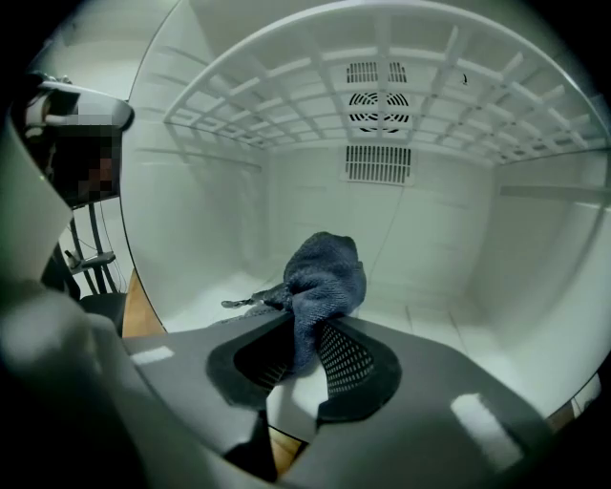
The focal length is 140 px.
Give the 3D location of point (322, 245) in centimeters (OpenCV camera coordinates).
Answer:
(1.0, 0.3, 10.6)

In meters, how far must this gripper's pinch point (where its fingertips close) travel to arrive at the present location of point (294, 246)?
0.154

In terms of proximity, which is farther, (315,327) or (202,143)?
(202,143)

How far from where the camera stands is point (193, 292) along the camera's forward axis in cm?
14.4

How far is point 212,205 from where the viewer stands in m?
0.154

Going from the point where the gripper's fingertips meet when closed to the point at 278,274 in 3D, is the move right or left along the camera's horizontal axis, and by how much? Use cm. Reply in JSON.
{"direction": "left", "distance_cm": 4.2}

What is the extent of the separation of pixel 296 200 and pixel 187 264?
178 millimetres

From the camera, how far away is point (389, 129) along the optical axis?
0.117m

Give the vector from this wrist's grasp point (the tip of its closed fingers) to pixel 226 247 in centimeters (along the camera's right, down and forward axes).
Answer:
(-10.8, -4.4, 7.9)

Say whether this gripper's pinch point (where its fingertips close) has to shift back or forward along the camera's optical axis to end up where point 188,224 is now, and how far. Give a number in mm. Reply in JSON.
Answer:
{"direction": "forward", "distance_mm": 24}

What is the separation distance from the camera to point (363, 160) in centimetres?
17.9

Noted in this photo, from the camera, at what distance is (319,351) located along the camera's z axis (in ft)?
0.320

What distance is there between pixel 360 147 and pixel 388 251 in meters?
0.154

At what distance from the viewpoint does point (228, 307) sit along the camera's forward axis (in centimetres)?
15.9

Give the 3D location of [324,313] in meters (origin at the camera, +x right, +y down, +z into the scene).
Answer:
(0.011, 0.050, 0.094)

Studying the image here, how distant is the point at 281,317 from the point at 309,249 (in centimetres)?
5.3

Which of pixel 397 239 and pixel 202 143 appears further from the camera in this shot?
pixel 397 239

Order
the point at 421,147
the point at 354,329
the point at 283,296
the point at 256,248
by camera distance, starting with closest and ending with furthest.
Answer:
the point at 354,329, the point at 283,296, the point at 421,147, the point at 256,248

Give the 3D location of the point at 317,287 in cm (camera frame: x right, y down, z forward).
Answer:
(0.6, 3.2, 9.6)

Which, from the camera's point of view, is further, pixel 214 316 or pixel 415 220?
pixel 415 220

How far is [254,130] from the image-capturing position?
14.0 cm

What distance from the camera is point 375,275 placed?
0.691 feet

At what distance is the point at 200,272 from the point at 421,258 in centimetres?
29.9

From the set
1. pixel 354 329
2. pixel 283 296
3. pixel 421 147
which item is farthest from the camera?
pixel 421 147

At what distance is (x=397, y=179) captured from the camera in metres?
0.168

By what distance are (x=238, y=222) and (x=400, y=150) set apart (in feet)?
0.813

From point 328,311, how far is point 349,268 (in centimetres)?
3.4
